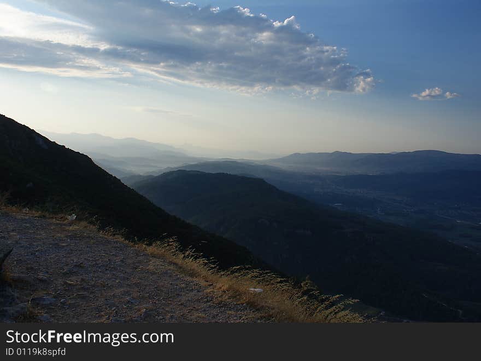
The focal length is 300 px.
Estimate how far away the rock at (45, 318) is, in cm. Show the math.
Edges: (37, 318), (53, 318)
Actual size ~ 27.2 cm
Size in the image = 53 - 37 = 16 px
Distance = focal length * actual size / size in the image = 300 * 27.2 / 16 = 510.0 cm
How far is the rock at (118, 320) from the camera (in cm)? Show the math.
Edges: (110, 319), (125, 320)
Actual size ~ 30.3 cm
Size in the image = sqrt((125 - 110)**2 + (320 - 319)**2) = 15 px
Distance = focal length * actual size / size in the image = 300 * 30.3 / 15 = 606.0 cm
